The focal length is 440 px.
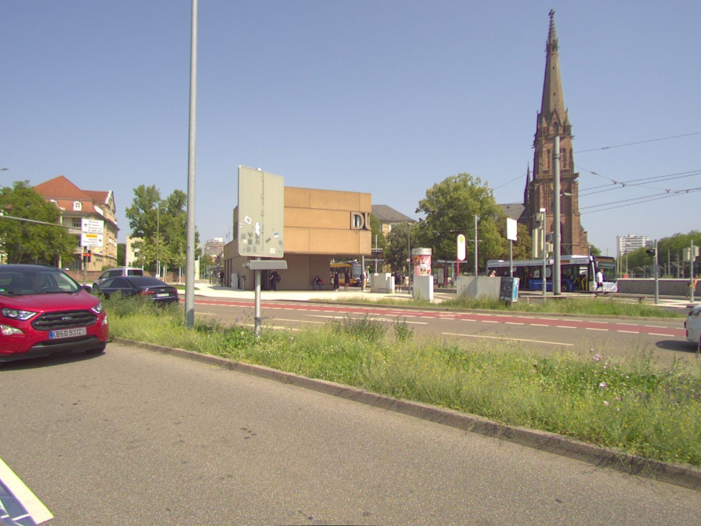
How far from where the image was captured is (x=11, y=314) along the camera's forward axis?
6563mm

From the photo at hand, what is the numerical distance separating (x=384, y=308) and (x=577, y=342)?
10.1m

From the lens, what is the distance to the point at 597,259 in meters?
33.5

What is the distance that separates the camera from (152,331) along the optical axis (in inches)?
336

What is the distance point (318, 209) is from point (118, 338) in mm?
24699

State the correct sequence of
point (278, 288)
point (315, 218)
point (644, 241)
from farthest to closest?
point (278, 288) > point (315, 218) > point (644, 241)

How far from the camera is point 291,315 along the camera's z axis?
15.8 metres

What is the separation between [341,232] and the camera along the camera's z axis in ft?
109

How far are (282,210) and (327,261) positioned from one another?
92.7ft

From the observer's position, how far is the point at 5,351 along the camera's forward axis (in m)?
6.41

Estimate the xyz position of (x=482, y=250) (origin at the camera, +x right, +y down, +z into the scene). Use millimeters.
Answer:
(23886, -2282, 80443)

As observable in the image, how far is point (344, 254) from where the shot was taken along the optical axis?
33238 millimetres

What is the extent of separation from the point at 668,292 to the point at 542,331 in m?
34.1

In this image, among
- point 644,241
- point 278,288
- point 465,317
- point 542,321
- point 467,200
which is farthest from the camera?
point 467,200

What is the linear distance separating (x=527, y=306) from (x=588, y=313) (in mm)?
1922

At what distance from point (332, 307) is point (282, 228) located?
1172cm

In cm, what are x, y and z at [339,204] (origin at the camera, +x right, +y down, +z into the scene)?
(-86, -433, 3315)

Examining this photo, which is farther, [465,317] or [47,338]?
[465,317]

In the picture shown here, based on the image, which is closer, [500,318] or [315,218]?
[500,318]

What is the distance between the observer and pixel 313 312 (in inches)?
677

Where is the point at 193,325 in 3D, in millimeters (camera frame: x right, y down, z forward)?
(-3584, 1381, 9855)

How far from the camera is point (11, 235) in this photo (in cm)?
7712

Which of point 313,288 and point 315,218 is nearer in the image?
point 315,218
